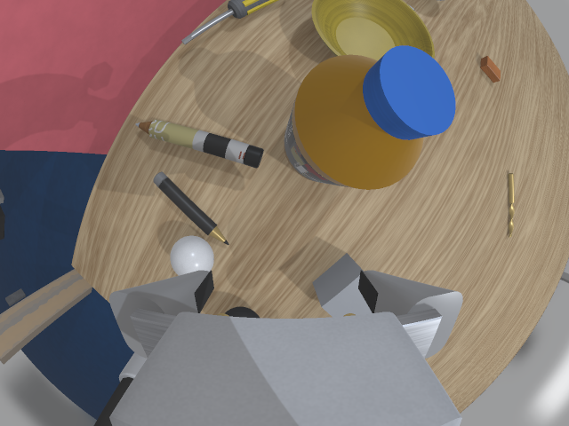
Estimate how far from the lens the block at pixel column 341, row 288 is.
roughly 6.6 inches

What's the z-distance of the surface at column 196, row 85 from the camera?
roughly 6.8 inches

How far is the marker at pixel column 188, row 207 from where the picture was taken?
roughly 7.1 inches

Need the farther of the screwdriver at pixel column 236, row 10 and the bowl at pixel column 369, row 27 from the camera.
the bowl

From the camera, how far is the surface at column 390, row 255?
roughly 8.4 inches

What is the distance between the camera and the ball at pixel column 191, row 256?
roughly 6.4 inches

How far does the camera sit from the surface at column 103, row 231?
roughly 7.5 inches

